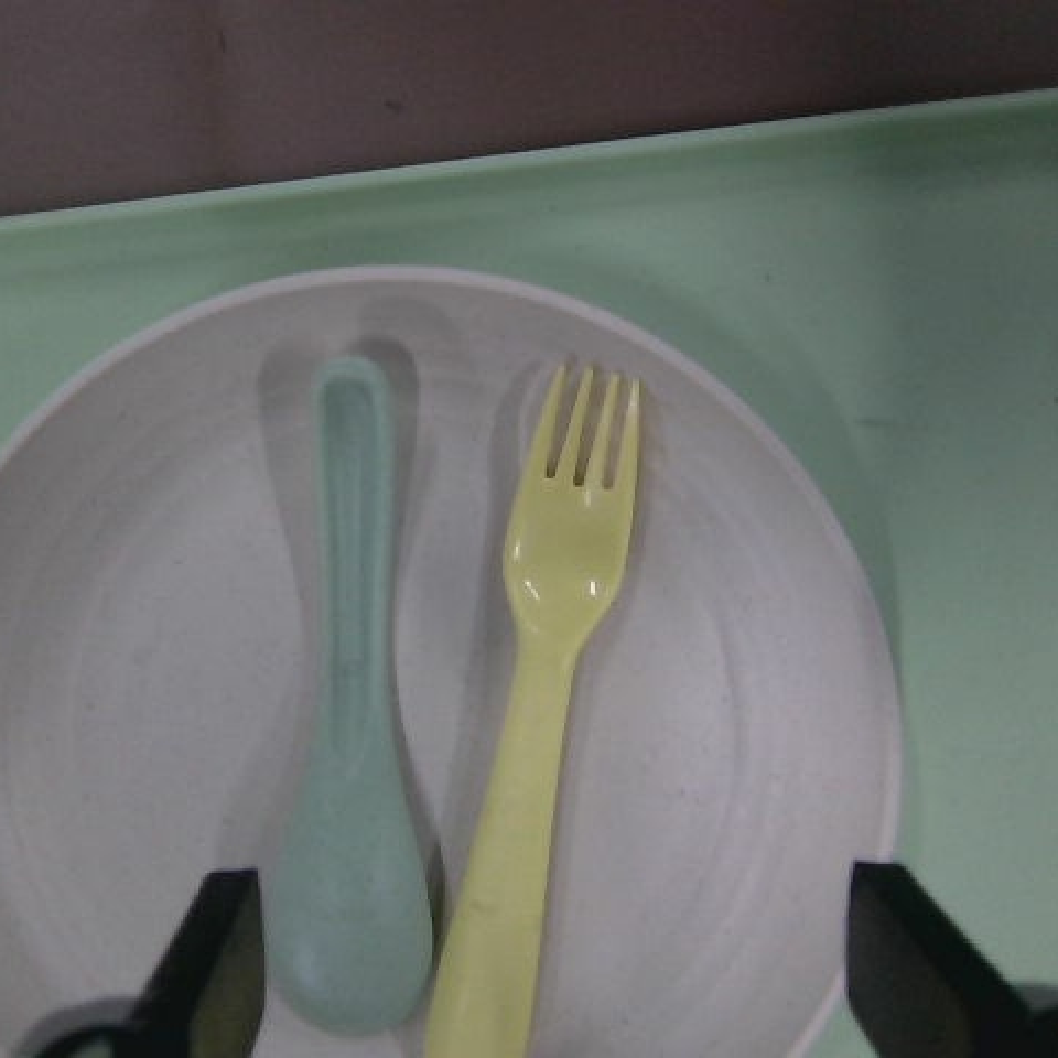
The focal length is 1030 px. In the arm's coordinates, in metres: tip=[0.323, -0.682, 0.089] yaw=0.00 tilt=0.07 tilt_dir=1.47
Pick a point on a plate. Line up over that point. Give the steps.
Plate: at (104, 695)
Spot straight below the gripper: (530, 794)
Offset right in the image ≈ -0.090 m
Offset up in the image ≈ 0.022 m
Image right, in the arm's axes = (cos(yaw), sin(yaw)) = (cos(0.00), sin(0.00)) = (1.000, 0.000)
Image up, in the arm's axes = (-sin(yaw), cos(yaw)) = (0.000, 1.000)
Move = offset right · image right + offset up · image up = -0.090 · (1.000, 0.000) + 0.022 · (0.000, 1.000) = (-0.090, 0.022) m
Target = tip + move = (0.323, -0.682) + (-0.090, 0.022) = (0.233, -0.660) m
Distance to move = √((-0.090)² + 0.022²) = 0.093 m
Already lined up (within 0.02 m)? 0.093 ≥ 0.02, so no
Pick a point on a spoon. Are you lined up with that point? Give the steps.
Spoon: at (349, 902)
Spot straight below the gripper: (530, 794)
Offset right in the image ≈ -0.039 m
Offset up in the image ≈ -0.024 m
Image right, in the arm's axes = (cos(yaw), sin(yaw)) = (cos(0.00), sin(0.00)) = (1.000, 0.000)
Image up, in the arm's axes = (-sin(yaw), cos(yaw)) = (0.000, 1.000)
Move = offset right · image right + offset up · image up = -0.039 · (1.000, 0.000) + (-0.024) · (0.000, 1.000) = (-0.039, -0.024) m
Target = tip + move = (0.323, -0.682) + (-0.039, -0.024) = (0.284, -0.706) m
Distance to move = √((-0.039)² + (-0.024)²) = 0.046 m
Lined up (within 0.02 m)? 0.046 ≥ 0.02, so no
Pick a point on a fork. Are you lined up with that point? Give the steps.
Fork: at (569, 519)
Spot straight below the gripper: (530, 794)
Offset right in the image ≈ 0.009 m
Offset up in the image ≈ 0.058 m
Image right, in the arm's axes = (cos(yaw), sin(yaw)) = (cos(0.00), sin(0.00)) = (1.000, 0.000)
Image up, in the arm's axes = (-sin(yaw), cos(yaw)) = (0.000, 1.000)
Move = offset right · image right + offset up · image up = 0.009 · (1.000, 0.000) + 0.058 · (0.000, 1.000) = (0.009, 0.058) m
Target = tip + move = (0.323, -0.682) + (0.009, 0.058) = (0.332, -0.624) m
Distance to move = √(0.009² + 0.058²) = 0.059 m
Lined up (within 0.02 m)? 0.059 ≥ 0.02, so no
